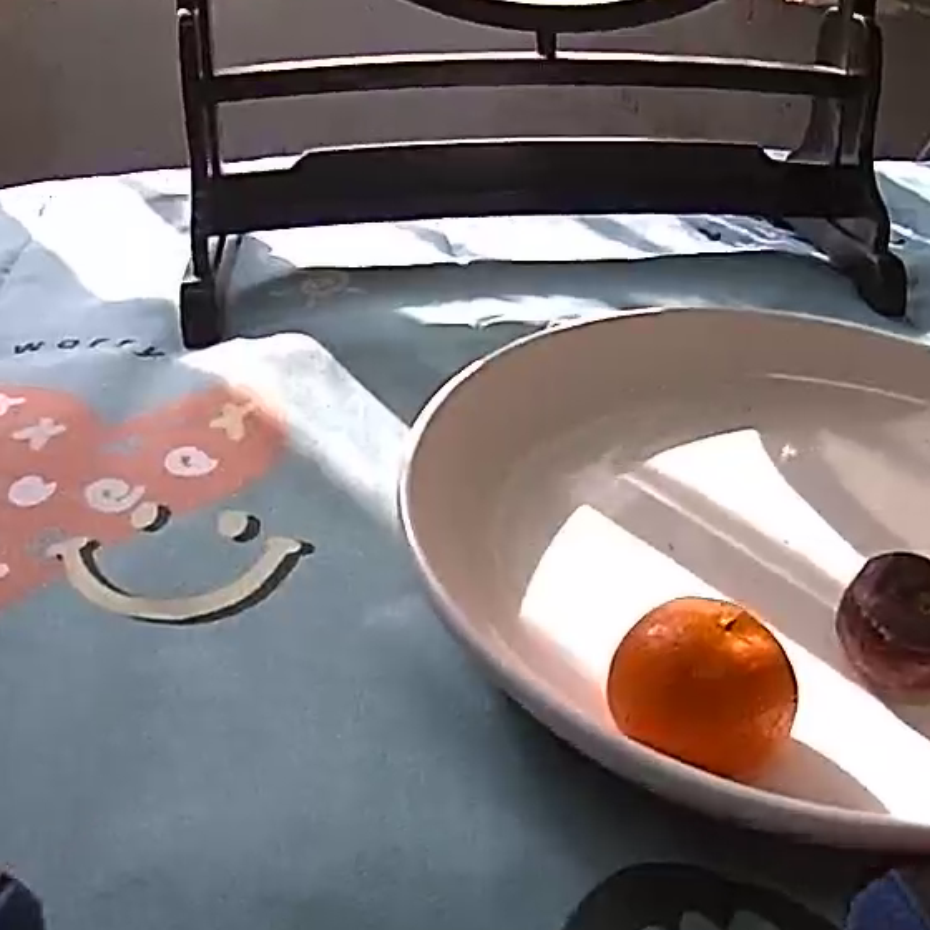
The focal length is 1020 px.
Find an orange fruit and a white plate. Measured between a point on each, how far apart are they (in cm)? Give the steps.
Orange fruit: at (704, 686), depth ≈ 21.4 cm
White plate: at (603, 469), depth ≈ 34.0 cm
Difference in the image plane ≈ 6.2 cm
Depth difference = 34.0 - 21.4 = 12.6 cm
Straight-line distance = sqrt(difference in the image plane^2 + depth difference^2) = sqrt(6.2^2 + 12.6^2) = 14.0 cm
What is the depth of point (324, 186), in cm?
48.2
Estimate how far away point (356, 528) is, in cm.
32.4
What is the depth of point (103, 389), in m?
0.39
